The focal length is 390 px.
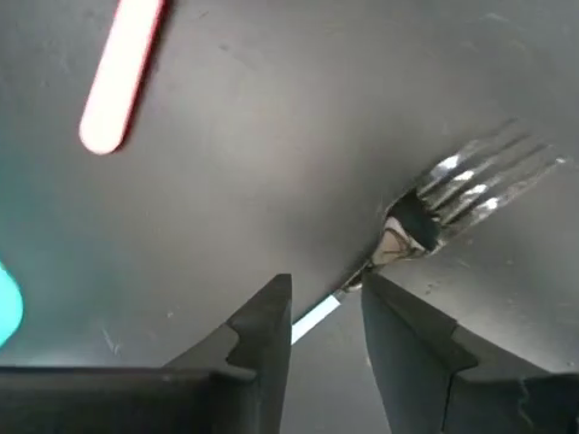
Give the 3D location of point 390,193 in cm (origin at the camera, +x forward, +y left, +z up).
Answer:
(15.9, -4.1, 1.0)

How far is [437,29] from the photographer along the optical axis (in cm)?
14.8

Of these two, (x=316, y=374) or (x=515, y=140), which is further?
(x=316, y=374)

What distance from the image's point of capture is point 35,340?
21.3cm

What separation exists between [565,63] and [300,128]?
0.099 metres

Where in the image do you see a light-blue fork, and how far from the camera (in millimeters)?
[449,198], 154 millimeters

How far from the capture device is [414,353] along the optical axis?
71mm

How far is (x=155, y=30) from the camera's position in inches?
6.85

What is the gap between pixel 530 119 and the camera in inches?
5.69

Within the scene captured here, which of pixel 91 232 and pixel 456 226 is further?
pixel 91 232

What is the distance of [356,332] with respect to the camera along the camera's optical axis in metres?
0.170

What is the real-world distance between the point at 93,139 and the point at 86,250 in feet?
0.188

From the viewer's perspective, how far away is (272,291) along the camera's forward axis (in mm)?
91

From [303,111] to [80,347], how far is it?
6.67 inches

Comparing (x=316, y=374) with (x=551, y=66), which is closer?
(x=551, y=66)

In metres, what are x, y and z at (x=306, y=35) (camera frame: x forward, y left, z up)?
(0.159, -0.007, 0.074)

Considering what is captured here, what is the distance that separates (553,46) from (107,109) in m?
0.181

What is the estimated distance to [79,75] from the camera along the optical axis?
7.34 inches
